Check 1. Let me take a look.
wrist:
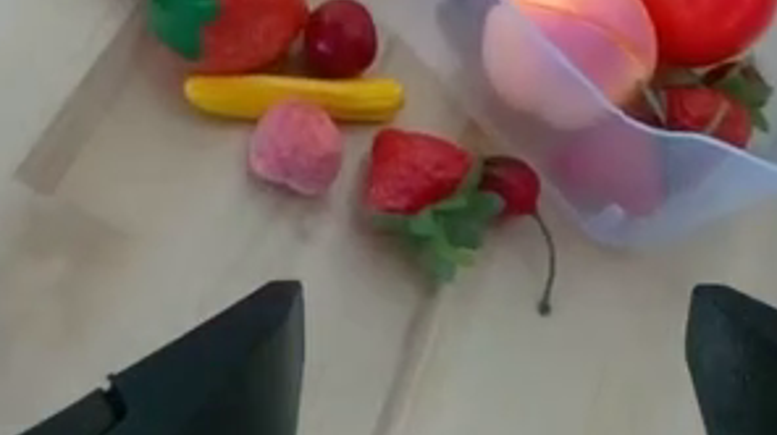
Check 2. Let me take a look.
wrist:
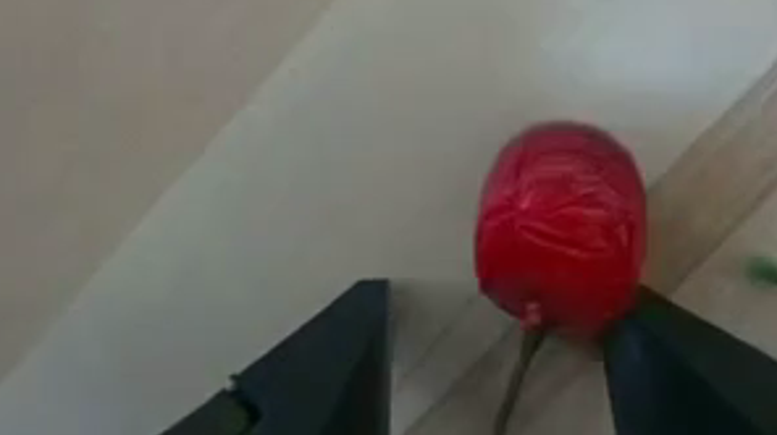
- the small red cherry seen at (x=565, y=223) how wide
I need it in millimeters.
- 19 mm
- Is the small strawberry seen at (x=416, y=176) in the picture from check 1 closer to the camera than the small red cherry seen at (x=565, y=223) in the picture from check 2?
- No
